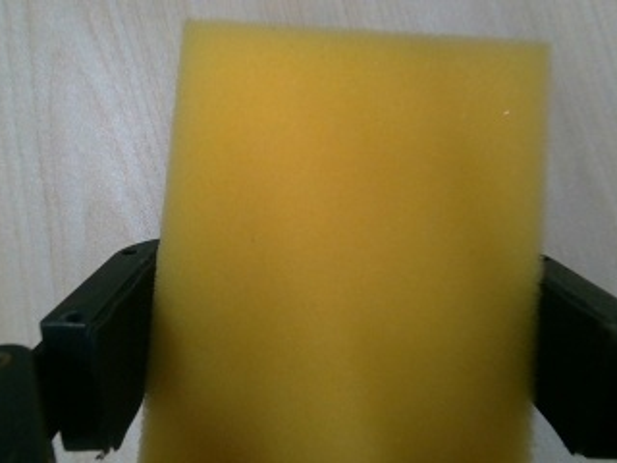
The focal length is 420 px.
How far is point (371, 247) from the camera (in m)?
0.062
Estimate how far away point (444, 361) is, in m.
0.062
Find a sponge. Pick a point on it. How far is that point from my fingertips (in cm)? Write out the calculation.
Where the fingertips would meet: at (317, 255), depth ≈ 11.2 cm
Sponge: at (349, 251), depth ≈ 6.2 cm
Forward = object depth - fingertip depth = 6.2 - 11.2 = -5.0 cm
Right of the fingertips ≈ 0.1 cm
Down from the fingertips ≈ -0.3 cm
Straight-line distance = √(forward² + right² + down²) = √((-5.0)² + 0.1² + (-0.3)²) = 5.0 cm
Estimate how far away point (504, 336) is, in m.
0.064
